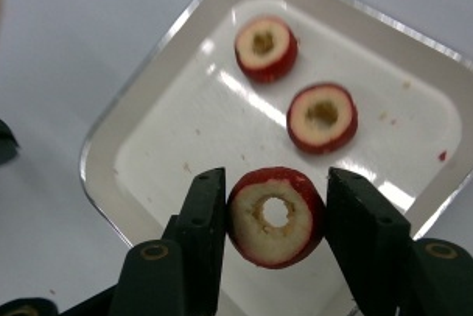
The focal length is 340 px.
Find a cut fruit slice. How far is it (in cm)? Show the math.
Pixel: (274, 245)
Edge pixels: (274, 167), (279, 268)
Apparent size = √((279 - 274)² + (268 - 167)²) = 101 px
Physical size ≈ 2.5 cm
Depth = focal length × physical size / apparent size = 340 × 2.5 / 101 = 8.4 cm
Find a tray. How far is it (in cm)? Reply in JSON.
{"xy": [192, 120], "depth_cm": 17.9}
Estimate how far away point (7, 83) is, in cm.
23.0
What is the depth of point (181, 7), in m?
0.200
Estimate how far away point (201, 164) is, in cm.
17.2
